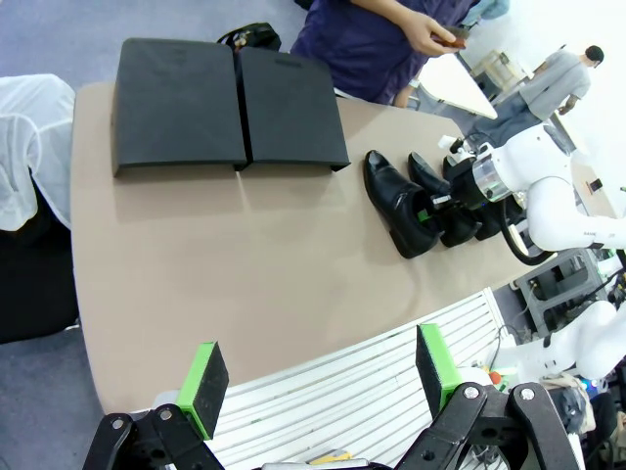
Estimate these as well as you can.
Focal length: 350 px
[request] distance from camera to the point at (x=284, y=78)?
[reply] 0.65 m
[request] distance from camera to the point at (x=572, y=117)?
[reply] 2.93 m
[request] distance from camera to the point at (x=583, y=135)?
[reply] 2.86 m
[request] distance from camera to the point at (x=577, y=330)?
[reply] 0.72 m
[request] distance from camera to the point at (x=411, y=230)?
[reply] 0.71 m
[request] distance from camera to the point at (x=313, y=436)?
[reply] 0.63 m
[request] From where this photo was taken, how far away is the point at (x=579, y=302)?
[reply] 2.29 m
